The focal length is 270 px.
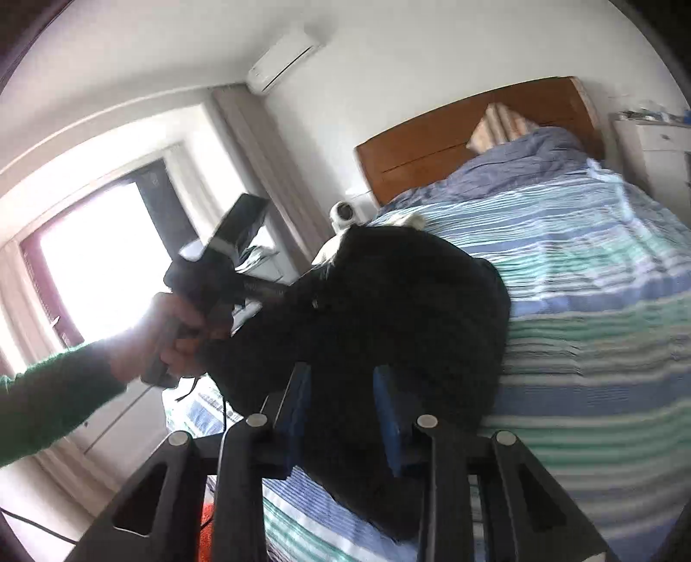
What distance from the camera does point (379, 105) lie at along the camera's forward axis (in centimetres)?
159.4

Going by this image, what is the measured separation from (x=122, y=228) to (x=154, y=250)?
0.451 meters

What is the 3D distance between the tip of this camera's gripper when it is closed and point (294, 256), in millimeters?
2465

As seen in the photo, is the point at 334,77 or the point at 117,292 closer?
the point at 334,77

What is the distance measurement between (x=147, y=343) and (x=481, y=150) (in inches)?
68.03

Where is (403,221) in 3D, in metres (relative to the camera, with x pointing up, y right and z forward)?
(0.312, 0.250, 1.014)

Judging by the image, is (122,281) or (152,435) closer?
(152,435)

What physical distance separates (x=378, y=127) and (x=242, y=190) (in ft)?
4.327

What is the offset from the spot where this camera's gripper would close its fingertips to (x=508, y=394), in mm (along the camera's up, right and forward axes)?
(-75, 199, 127)

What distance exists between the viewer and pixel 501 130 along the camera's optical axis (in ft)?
3.564

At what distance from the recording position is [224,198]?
2.398 m

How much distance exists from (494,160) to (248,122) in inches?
84.44

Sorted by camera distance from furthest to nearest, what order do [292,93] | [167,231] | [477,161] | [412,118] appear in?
[167,231], [292,93], [412,118], [477,161]

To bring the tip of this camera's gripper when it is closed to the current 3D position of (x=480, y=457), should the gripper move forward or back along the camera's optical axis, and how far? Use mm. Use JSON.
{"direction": "back", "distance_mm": 66}

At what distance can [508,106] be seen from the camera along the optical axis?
3.341 feet

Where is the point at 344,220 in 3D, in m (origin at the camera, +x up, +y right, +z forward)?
(0.672, 0.039, 2.217)

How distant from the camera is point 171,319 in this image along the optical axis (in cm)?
22.1

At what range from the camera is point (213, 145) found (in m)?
2.048

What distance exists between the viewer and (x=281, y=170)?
2262mm

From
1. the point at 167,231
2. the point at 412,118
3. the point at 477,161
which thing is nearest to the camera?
the point at 477,161

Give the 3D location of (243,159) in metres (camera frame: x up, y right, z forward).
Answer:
(1.282, -0.886, 2.098)

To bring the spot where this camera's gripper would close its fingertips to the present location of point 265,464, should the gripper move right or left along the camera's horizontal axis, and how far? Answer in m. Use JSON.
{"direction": "left", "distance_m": 0.024}

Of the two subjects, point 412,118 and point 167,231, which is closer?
point 412,118

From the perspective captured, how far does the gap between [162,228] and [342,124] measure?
2.088m

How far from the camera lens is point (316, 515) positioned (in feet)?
0.748

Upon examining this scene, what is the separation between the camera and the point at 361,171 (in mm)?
1927

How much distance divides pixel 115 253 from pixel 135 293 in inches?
18.76
